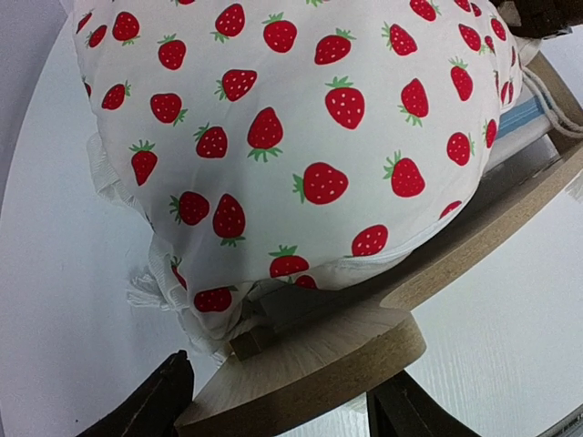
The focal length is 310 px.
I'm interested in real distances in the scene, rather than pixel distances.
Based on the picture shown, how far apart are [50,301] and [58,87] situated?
0.280 meters

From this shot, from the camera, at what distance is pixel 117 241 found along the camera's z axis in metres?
0.242

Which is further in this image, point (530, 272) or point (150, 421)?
point (530, 272)

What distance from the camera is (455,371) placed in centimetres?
19.8

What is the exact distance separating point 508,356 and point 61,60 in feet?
2.107

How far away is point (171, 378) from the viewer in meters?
0.076

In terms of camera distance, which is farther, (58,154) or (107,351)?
(58,154)

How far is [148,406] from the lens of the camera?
62 millimetres

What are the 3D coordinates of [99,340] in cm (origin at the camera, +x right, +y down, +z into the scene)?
(-15.2, 10.5, 21.3)

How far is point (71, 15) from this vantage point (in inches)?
15.35

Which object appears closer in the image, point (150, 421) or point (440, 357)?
point (150, 421)

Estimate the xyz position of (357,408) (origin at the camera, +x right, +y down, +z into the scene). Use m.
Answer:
(0.055, 0.144, 0.193)

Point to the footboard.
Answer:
(310, 364)

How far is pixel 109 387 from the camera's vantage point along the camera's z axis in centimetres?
19.9

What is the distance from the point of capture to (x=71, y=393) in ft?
0.639

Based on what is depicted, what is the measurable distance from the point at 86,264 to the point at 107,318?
0.174 ft

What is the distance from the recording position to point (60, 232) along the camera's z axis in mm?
246

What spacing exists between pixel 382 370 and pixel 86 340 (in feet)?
0.815
